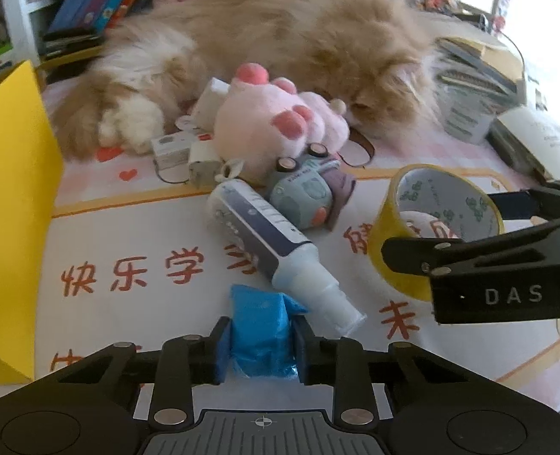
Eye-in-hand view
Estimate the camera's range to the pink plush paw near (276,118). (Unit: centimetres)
19.1
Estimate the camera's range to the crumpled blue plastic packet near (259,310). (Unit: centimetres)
13.8
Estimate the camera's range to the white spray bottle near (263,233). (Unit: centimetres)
17.4
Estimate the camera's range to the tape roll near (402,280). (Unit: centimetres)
15.8
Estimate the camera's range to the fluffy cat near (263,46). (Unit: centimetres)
31.0
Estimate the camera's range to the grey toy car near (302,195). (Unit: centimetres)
19.2
